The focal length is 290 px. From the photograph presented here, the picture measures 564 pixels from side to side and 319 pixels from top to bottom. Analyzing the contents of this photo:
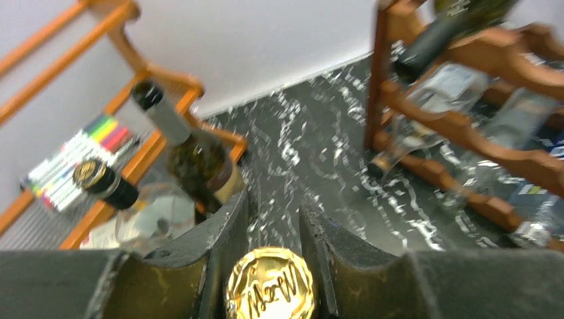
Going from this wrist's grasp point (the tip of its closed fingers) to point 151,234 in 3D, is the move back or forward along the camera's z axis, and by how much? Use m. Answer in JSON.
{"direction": "forward", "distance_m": 0.143}

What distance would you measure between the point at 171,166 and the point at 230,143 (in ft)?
0.750

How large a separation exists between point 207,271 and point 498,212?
0.453 metres

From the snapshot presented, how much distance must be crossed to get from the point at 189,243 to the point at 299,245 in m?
0.388

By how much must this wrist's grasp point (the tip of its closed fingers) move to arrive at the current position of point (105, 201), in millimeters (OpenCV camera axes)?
(-154, 18, 110)

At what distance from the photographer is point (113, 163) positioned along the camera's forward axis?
39.3cm

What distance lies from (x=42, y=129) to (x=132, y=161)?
0.336 m

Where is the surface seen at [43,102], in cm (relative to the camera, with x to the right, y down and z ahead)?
(-44.1, -11.4, 53.6)

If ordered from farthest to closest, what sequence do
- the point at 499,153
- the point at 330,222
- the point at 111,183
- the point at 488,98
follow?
the point at 488,98, the point at 499,153, the point at 111,183, the point at 330,222

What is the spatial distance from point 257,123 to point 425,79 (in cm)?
32.0

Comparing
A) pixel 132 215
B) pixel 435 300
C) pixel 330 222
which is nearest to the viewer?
pixel 435 300

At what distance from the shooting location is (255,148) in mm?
569

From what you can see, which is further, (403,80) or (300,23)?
(300,23)

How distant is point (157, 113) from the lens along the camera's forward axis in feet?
0.890

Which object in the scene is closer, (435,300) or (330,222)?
(435,300)

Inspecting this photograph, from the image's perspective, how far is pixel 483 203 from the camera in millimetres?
393

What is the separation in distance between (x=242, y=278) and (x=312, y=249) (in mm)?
23

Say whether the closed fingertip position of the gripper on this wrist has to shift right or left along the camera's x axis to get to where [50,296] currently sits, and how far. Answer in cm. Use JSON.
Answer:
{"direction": "left", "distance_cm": 2.2}

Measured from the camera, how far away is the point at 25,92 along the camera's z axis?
0.294 meters

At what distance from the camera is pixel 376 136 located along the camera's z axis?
48.1 cm

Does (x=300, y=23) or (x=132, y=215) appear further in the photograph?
(x=300, y=23)

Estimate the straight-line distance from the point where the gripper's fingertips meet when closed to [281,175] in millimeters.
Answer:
374

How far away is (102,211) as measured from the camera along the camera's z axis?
0.364m

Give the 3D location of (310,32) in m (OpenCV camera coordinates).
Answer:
(0.070, -0.270, 0.594)

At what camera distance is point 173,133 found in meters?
0.299

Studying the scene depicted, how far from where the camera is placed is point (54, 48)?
350 mm

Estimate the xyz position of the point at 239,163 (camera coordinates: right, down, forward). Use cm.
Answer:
(-7.1, 0.2, 55.7)
